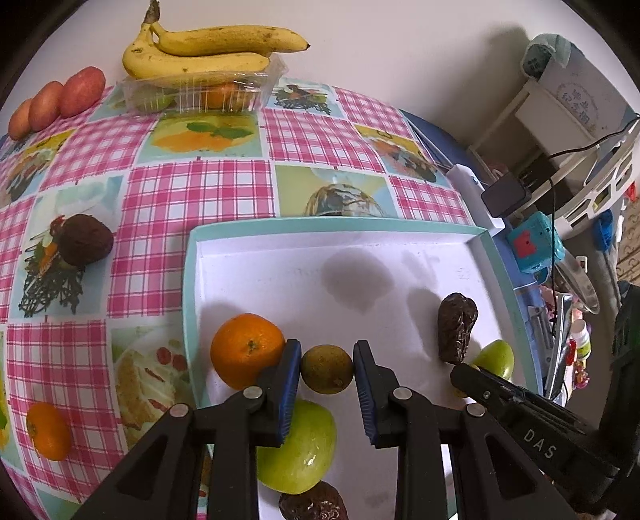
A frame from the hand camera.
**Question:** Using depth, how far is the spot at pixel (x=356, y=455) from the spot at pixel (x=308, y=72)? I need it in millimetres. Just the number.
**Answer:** 474

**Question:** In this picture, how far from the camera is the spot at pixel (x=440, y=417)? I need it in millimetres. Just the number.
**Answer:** 65

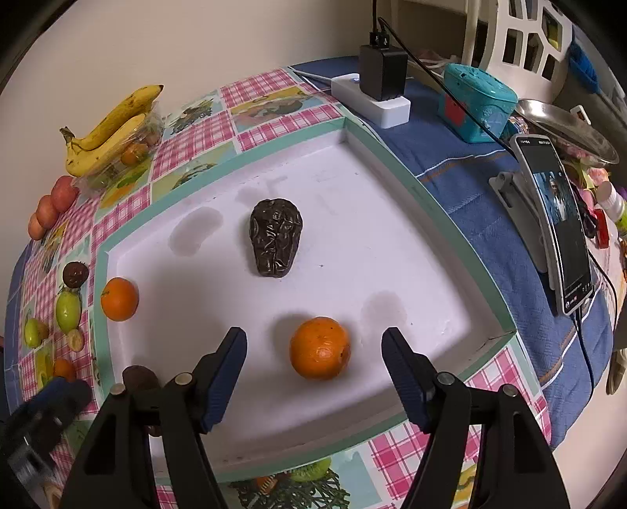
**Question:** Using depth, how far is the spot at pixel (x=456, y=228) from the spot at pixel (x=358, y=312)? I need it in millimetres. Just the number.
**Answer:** 86

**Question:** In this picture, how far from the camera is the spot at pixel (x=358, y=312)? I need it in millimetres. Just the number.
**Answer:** 150

